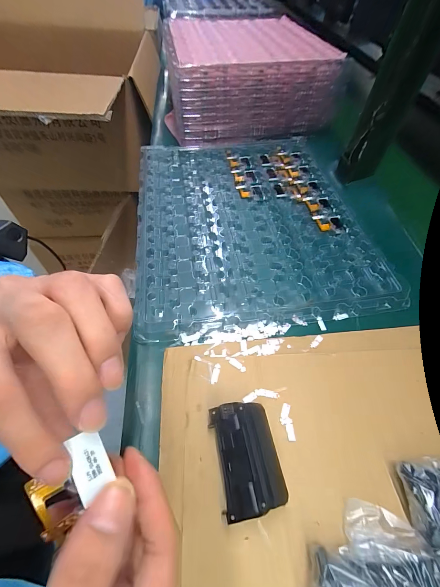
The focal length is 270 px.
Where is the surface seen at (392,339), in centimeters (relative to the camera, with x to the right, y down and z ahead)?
(17.2, 4.6, 26.6)

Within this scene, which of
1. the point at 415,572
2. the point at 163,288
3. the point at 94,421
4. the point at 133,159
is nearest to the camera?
the point at 94,421

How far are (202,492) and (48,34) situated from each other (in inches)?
44.40

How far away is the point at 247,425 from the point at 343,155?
428 mm

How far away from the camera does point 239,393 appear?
23.8 cm

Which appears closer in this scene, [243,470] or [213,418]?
[243,470]

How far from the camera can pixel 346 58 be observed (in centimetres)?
46.3

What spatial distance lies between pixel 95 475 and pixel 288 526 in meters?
0.142

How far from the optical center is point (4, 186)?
2.289 feet

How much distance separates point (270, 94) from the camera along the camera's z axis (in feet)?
1.540

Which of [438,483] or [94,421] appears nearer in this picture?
[94,421]

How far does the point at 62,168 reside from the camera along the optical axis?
660mm

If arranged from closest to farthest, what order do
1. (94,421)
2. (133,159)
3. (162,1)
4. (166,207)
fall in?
1. (94,421)
2. (166,207)
3. (133,159)
4. (162,1)

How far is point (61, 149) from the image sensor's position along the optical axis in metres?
0.627

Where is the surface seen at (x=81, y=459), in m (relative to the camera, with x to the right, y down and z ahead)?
(-0.067, 0.080, 0.128)

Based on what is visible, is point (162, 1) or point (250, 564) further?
point (162, 1)

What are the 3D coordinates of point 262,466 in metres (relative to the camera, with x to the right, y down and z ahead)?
(0.031, 0.125, 0.191)

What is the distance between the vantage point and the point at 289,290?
310 mm

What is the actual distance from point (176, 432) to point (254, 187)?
1.181ft

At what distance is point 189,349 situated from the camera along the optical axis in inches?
10.50

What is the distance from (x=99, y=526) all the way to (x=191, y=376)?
0.462 ft

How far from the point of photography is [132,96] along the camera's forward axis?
21.56 inches

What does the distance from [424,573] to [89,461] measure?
207 millimetres
